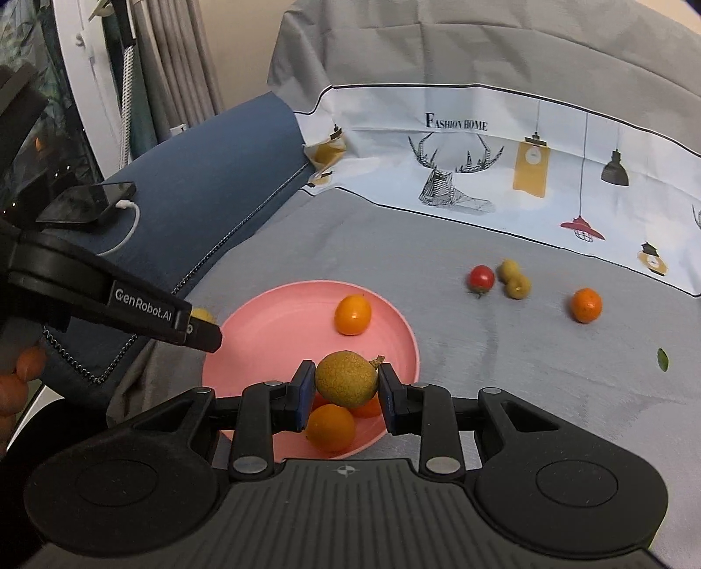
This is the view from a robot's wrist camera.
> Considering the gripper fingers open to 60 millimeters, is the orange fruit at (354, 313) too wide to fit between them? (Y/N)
N.
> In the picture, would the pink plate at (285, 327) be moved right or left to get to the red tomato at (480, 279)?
right
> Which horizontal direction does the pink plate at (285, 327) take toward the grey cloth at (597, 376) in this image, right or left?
right
